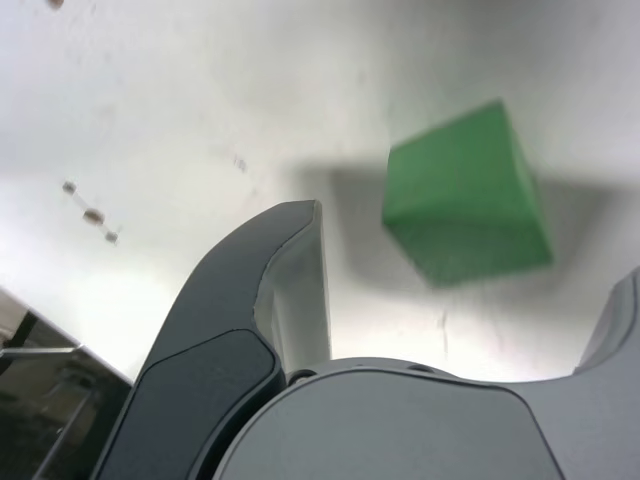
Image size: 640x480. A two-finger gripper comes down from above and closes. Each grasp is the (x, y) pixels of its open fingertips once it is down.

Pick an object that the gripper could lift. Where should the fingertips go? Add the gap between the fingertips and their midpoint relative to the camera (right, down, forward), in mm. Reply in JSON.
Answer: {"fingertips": [[376, 218], [586, 159]], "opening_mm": 67, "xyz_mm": [50, -16, 129]}

